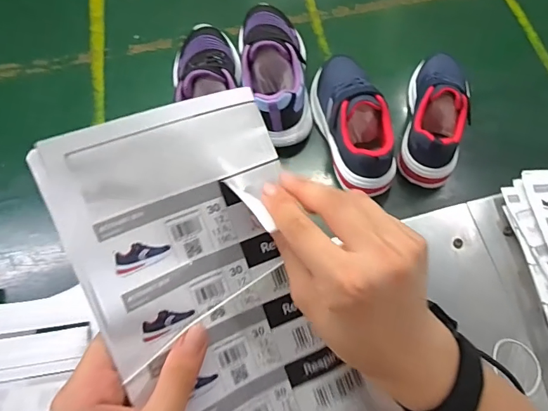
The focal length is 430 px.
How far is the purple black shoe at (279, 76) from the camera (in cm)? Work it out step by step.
Edge pixels: (267, 4), (282, 148)
Physical size across the view ≈ 20.2 cm
Size in the image = √((282 − 267)² + (148 − 4)²) = 145 px
Depth = focal length × physical size ÷ size in the image = 430 × 20.2 ÷ 145 = 59.9 cm
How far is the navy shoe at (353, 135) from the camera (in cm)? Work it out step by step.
Edge pixels: (328, 59), (381, 195)
Physical size across the view ≈ 19.2 cm
Size in the image = √((381 − 328)² + (195 − 59)²) = 146 px
Depth = focal length × physical size ÷ size in the image = 430 × 19.2 ÷ 146 = 56.5 cm
